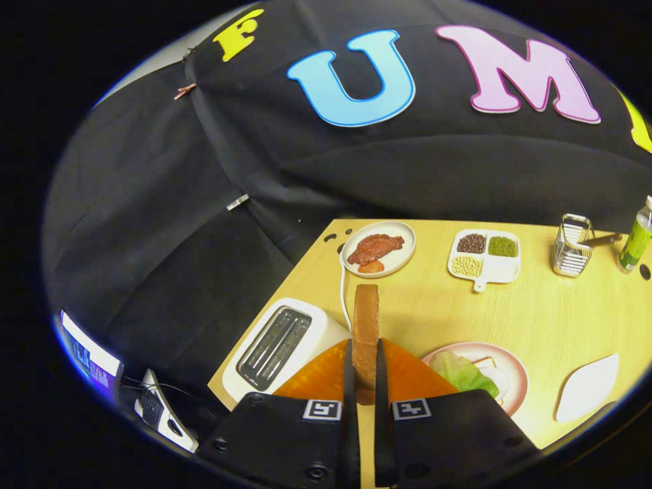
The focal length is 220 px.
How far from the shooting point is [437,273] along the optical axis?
0.44 metres

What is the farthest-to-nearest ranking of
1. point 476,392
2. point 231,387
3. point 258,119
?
point 258,119, point 231,387, point 476,392

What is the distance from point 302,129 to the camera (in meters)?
0.62

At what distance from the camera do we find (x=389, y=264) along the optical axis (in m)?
0.52

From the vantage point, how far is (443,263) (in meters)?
0.45

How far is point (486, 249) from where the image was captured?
0.40 metres

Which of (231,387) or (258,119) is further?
(258,119)

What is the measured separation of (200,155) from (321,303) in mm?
838

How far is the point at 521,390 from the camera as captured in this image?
14.9 centimetres

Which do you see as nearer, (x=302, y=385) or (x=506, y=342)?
(x=302, y=385)

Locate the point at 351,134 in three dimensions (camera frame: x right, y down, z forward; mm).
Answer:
(57, -356, 557)

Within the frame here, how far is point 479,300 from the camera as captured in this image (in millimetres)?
334

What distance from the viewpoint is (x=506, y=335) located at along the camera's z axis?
251mm

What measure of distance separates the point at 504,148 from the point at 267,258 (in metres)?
1.02

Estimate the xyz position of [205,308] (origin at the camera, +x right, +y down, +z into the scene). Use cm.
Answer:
(-51.8, 29.1, 80.0)

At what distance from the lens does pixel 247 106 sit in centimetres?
63.0

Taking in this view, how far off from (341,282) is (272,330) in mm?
244

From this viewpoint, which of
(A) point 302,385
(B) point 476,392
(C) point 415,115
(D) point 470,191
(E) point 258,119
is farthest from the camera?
(E) point 258,119

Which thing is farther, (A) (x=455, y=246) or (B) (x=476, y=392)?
(A) (x=455, y=246)

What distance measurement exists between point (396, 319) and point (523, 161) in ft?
1.69

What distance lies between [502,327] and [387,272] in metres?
0.28

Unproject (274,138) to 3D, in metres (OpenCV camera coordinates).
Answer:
(-0.200, -0.429, 0.703)

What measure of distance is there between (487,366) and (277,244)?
3.232 ft
